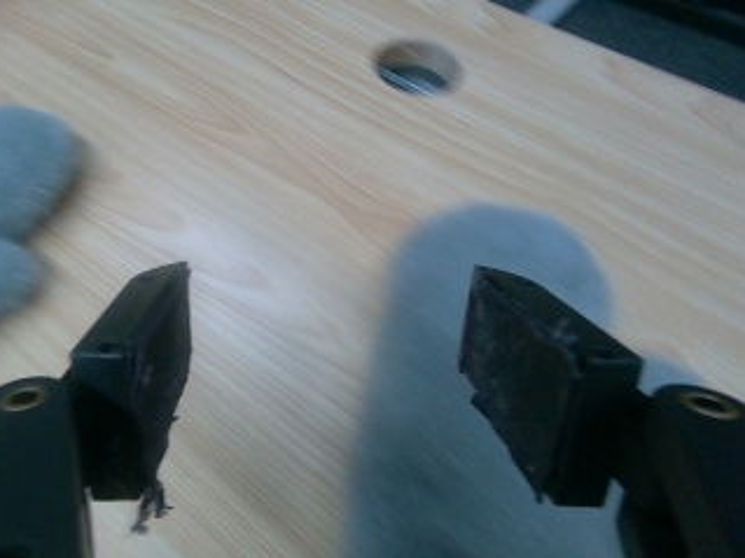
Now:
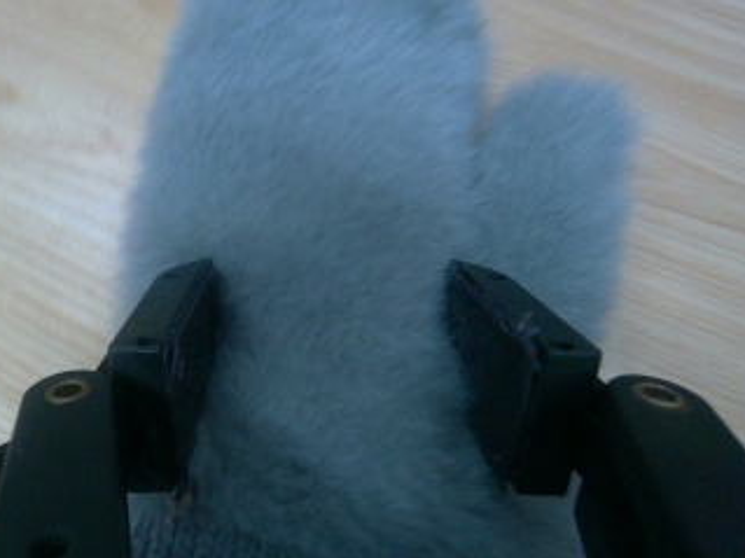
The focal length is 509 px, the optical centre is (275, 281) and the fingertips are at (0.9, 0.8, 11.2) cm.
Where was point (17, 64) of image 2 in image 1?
[271, 260]
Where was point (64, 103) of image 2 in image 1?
[301, 297]
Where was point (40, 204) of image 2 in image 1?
[285, 373]
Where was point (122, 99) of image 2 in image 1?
[341, 300]
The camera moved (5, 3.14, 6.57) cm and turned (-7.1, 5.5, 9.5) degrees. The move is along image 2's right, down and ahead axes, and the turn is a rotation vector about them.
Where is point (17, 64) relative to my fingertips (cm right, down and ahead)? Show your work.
In image 1: (271, 260)
Lens distortion: small
Corrected for the turn = (271, 260) rotated by (7.1, -5.5, -9.5) degrees = (213, 201)
Shift in x = 213 - 17 = 196 px
Pixels from centre = 213 - 275 = -62 px
Depth = (focal length * move right - pixels from centre * move ahead) / shift = (509 * 5 - (-62) * 6.57) / 196 = (2545 - (-407.34)) / 196 = 2952.34 / 196 = 15.1 cm
Right of the camera = (x - centre x) * depth / focal length = (17 - 275) * 15.1 / 509 = -7.7 cm
Down from the camera = (y - centre y) * depth / focal length = (64 - 281) * 15.1 / 509 = -6.4 cm
Offset = (right, down, depth) - fingertips = (-7.7, -6.4, 15.1) - (0.9, 0.8, 11.2) = (-8.6, -7.2, 3.9) cm
Between the fingers? no
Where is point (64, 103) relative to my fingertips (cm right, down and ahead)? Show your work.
In image 1: (301, 297)
Lens distortion: small
Corrected for the turn = (301, 297) rotated by (7.1, -5.5, -9.5) degrees = (249, 234)
Shift in x = 249 - 64 = 185 px
Pixels from centre = 249 - 275 = -26 px
Depth = (focal length * move right - pixels from centre * move ahead) / shift = (509 * 5 - (-26) * 6.57) / 185 = (2545 - (-170.82)) / 185 = 2715.82 / 185 = 14.7 cm
Right of the camera = (x - centre x) * depth / focal length = (64 - 275) * 14.7 / 509 = -6.1 cm
Down from the camera = (y - centre y) * depth / focal length = (103 - 281) * 14.7 / 509 = -5.1 cm
Offset = (right, down, depth) - fingertips = (-6.1, -5.1, 14.7) - (0.9, 0.8, 11.2) = (-7.0, -5.9, 3.5) cm
Between the fingers? no
